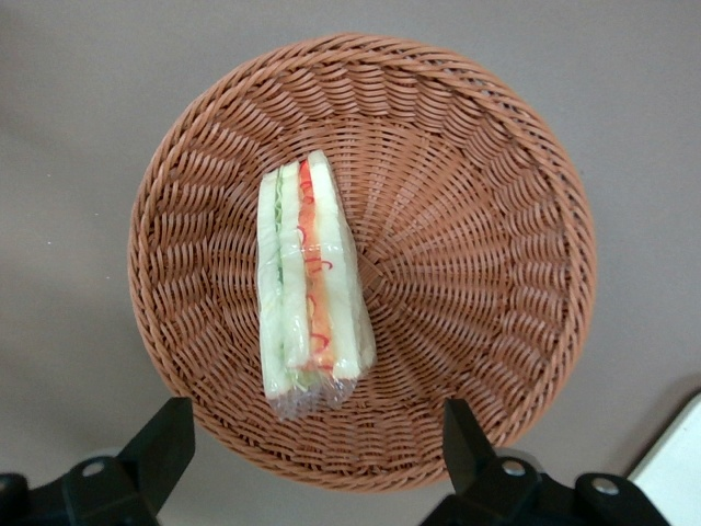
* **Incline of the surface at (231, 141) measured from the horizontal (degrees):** 62
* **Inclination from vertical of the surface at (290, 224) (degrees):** 43
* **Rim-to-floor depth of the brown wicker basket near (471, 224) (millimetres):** 45
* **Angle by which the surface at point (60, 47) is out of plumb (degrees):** 90
